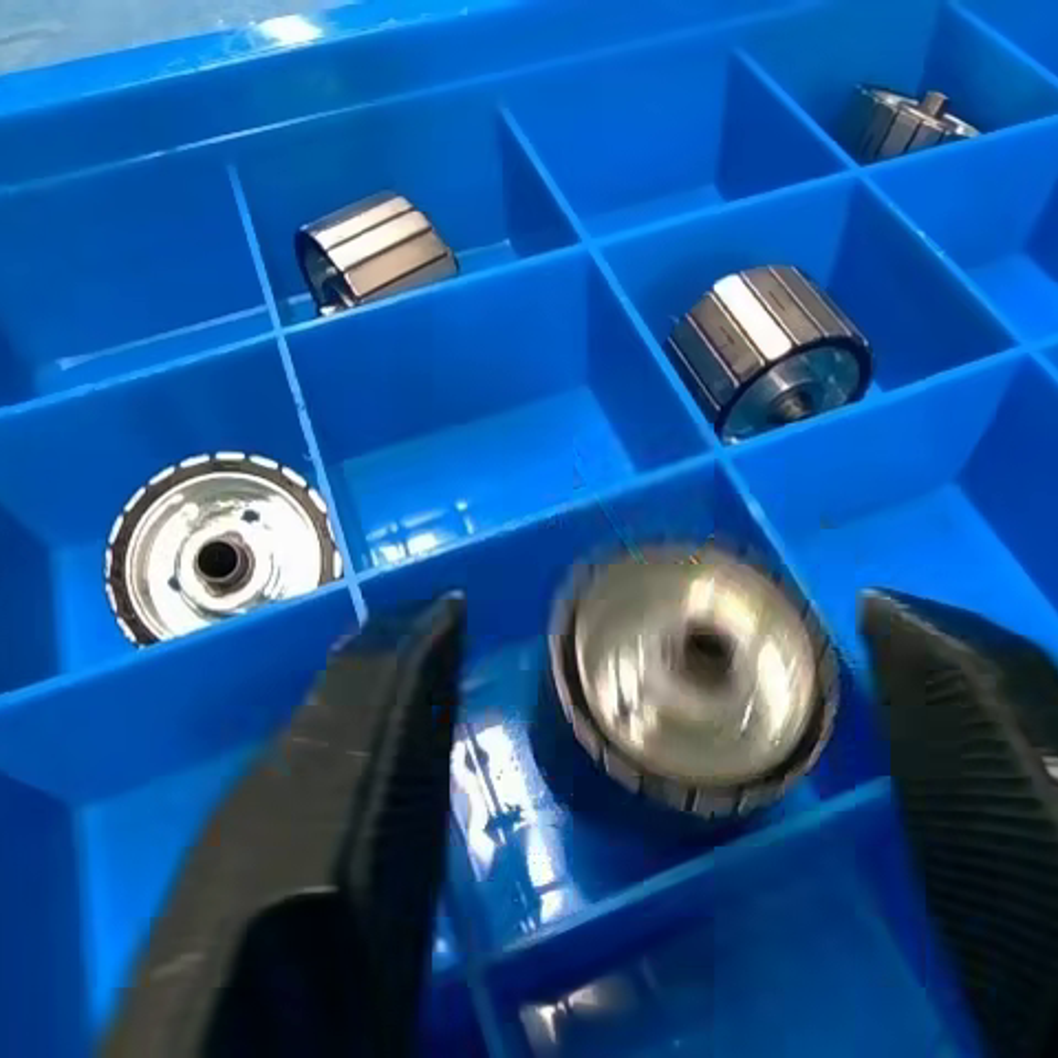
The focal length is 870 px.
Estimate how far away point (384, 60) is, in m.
0.159
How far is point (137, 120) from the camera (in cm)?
14.8
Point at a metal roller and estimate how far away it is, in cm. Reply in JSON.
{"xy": [369, 252], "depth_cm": 15.5}
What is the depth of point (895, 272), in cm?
16.0
